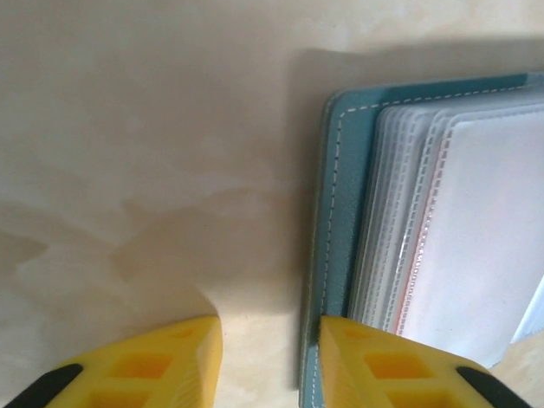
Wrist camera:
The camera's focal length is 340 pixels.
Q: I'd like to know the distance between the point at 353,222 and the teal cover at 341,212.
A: 0.5 centimeters
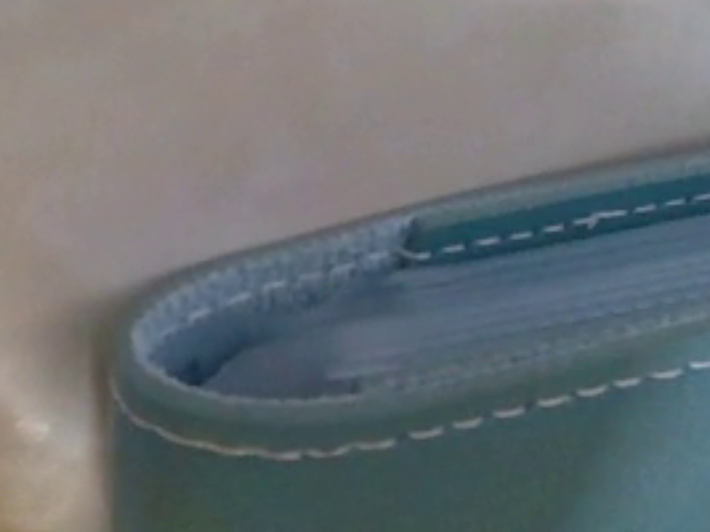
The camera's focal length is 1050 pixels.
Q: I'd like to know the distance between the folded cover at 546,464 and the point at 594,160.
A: 2.8 centimeters
